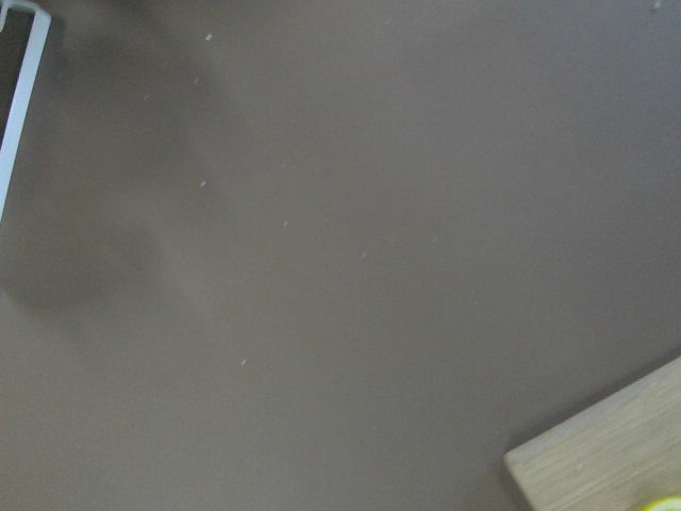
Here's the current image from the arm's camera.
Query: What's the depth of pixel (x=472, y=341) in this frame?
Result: 345 millimetres
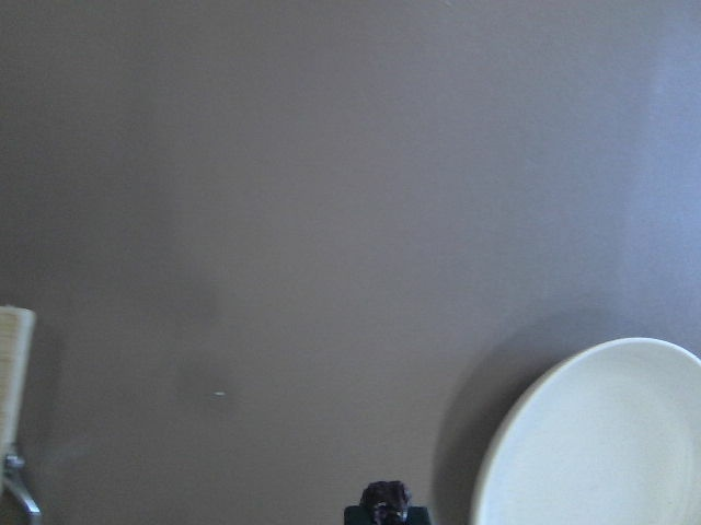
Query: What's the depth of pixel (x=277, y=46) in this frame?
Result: 258 millimetres
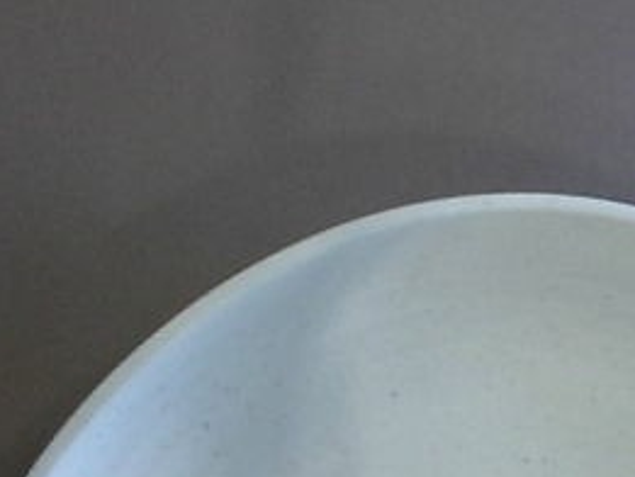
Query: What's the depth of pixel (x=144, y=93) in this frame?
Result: 210 millimetres
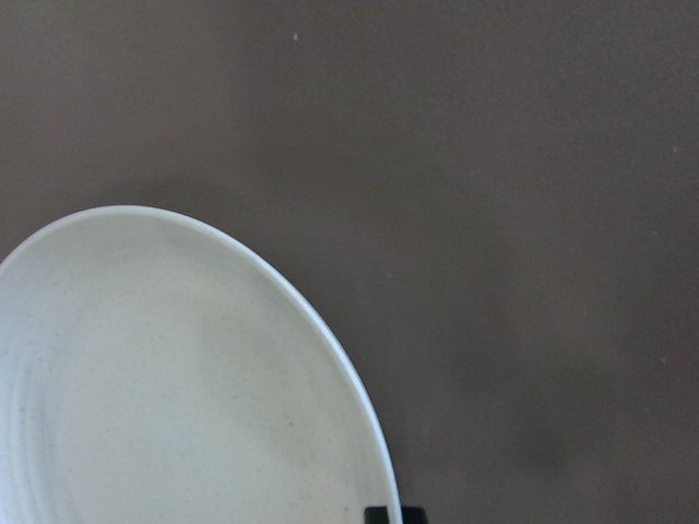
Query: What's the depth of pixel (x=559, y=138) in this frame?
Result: 146 millimetres
